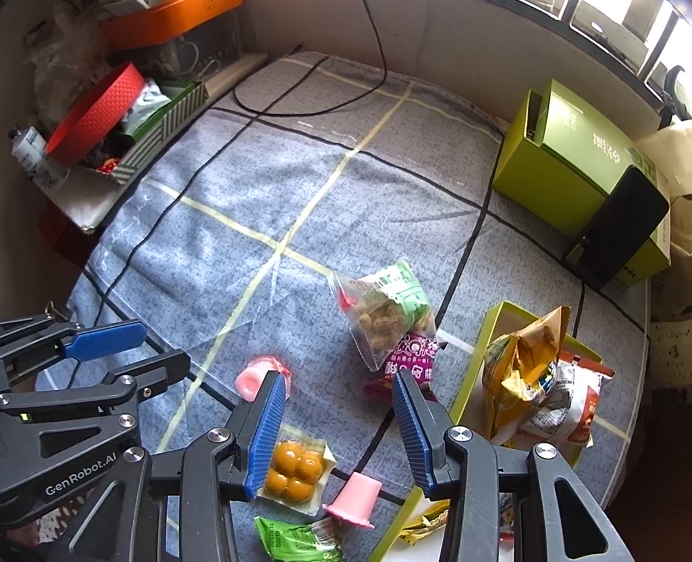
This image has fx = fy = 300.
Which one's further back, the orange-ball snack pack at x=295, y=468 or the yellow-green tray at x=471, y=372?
yellow-green tray
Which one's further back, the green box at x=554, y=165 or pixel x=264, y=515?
green box at x=554, y=165
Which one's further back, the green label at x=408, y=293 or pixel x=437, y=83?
pixel x=437, y=83
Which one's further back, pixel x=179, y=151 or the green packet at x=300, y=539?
pixel x=179, y=151
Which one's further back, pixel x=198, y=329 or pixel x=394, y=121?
pixel x=394, y=121
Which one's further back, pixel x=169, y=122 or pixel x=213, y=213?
pixel x=169, y=122
